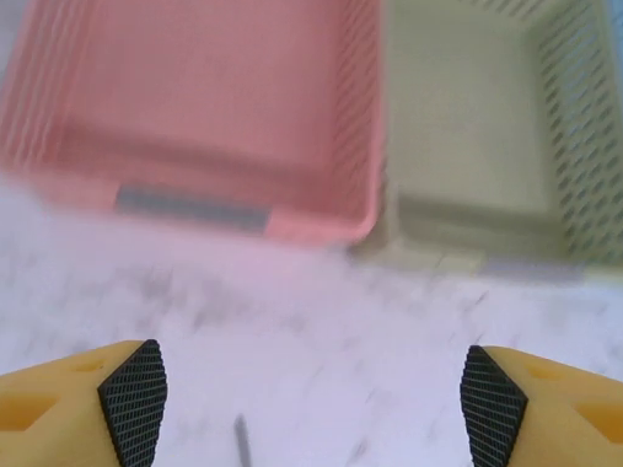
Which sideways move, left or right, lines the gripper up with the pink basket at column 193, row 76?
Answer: Left.
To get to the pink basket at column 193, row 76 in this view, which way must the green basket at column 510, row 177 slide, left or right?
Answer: Left.
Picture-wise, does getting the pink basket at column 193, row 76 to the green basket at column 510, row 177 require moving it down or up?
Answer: Down.
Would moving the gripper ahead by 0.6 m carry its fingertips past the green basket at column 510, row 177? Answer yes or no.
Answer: Yes.
